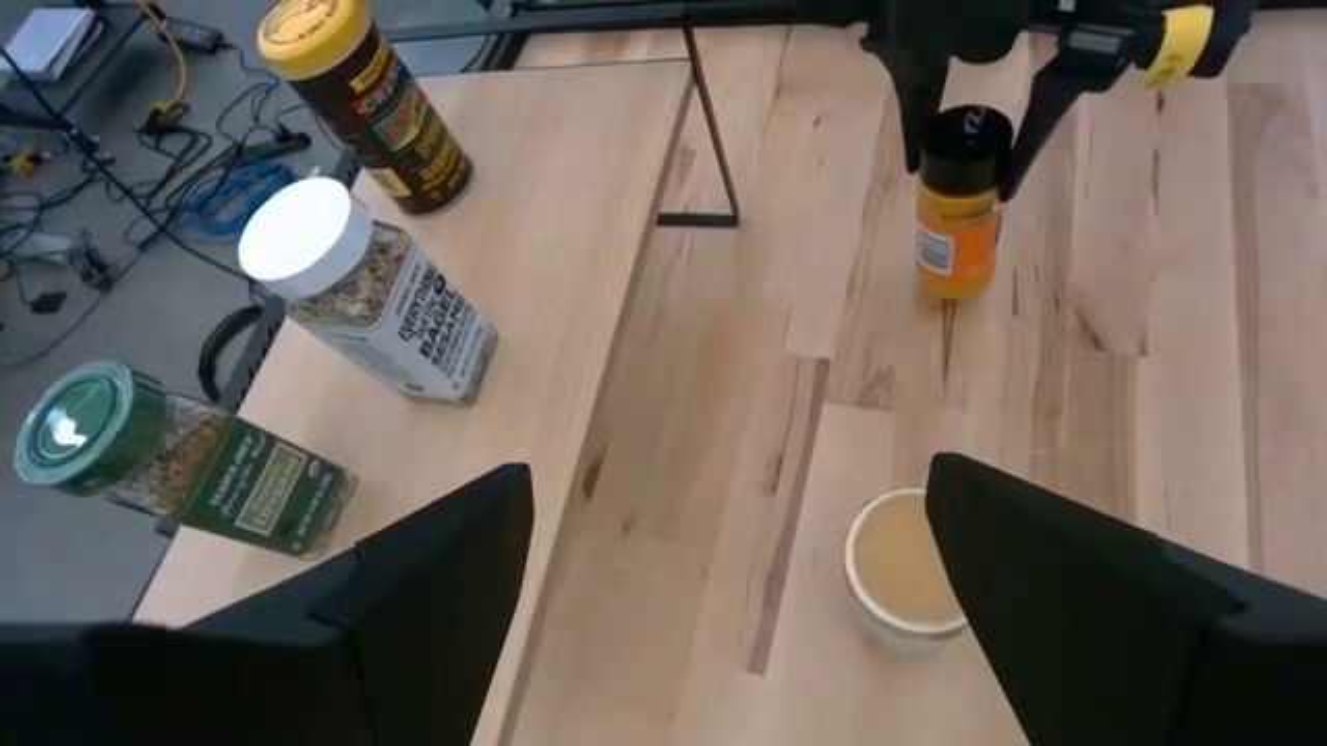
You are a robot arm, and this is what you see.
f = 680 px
Operator: After a quarter turn clockwise, is the green-lidded jar @ (127, 442) above or below the white-lidded jar @ (365, 291)?
A: above B: below
Robot: A
Operator: If the image were flipped only top to bottom, which side of the white-lidded jar @ (365, 291) would the green-lidded jar @ (127, 442) be on, right or left?
A: left B: right
Robot: A
Operator: To find the white lid @ (305, 237) in a copy of this photo rotated 180 degrees, should you look on the left or right?
A: left B: right
Robot: B
Operator: If this photo were turned upside down, which would then appear lower in it: the white lid @ (305, 237) or the green-lidded jar @ (127, 442)?
A: the white lid B: the green-lidded jar
Robot: A
